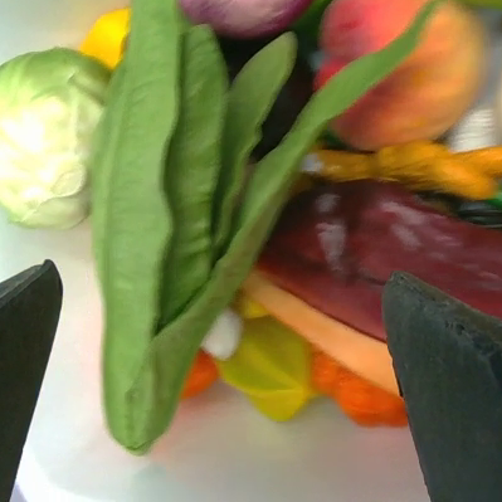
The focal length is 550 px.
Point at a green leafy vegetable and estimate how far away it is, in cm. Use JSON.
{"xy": [261, 79], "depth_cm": 24.2}
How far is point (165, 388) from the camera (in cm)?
26.9
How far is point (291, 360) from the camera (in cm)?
28.8
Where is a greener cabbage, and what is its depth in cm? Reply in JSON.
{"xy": [42, 100], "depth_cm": 26.5}
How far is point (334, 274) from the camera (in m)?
0.24
